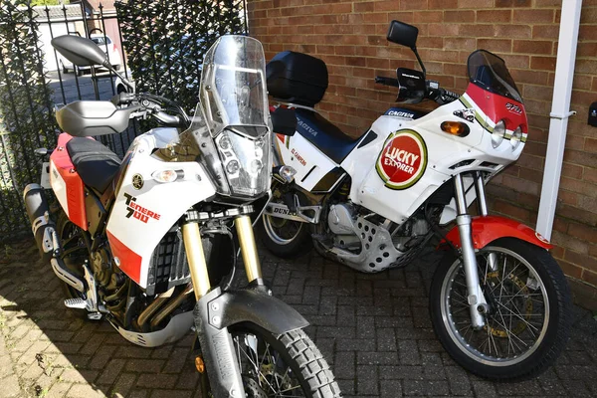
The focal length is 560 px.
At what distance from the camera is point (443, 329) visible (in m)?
3.09

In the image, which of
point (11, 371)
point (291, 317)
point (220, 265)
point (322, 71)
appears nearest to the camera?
point (291, 317)

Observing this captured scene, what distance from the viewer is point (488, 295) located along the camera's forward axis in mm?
2959

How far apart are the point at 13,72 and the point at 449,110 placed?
392 cm

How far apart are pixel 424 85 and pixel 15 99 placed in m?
3.76

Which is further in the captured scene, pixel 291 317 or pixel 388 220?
pixel 388 220

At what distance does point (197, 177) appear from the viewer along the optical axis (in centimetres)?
213

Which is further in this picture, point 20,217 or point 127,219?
point 20,217

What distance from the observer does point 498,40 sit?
3664 millimetres

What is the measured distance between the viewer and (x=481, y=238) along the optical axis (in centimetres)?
286

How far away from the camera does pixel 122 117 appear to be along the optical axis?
2.17 m

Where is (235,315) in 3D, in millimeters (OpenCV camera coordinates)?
(-239, 443, 2127)

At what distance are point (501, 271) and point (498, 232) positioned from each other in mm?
312

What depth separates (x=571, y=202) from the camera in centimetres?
353

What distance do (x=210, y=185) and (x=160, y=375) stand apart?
1.52 metres

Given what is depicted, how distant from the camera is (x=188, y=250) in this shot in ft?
7.24

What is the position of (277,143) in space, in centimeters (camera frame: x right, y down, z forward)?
(-16, -41, 414)

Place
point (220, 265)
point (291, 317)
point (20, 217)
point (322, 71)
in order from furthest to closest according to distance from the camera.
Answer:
1. point (20, 217)
2. point (322, 71)
3. point (220, 265)
4. point (291, 317)

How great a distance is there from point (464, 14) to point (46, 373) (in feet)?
11.5

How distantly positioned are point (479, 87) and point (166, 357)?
7.56ft

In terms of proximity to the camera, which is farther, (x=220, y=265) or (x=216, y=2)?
(x=216, y=2)

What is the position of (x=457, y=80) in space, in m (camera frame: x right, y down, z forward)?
(1.15, -0.86, 4.06)

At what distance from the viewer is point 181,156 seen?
2.21 meters
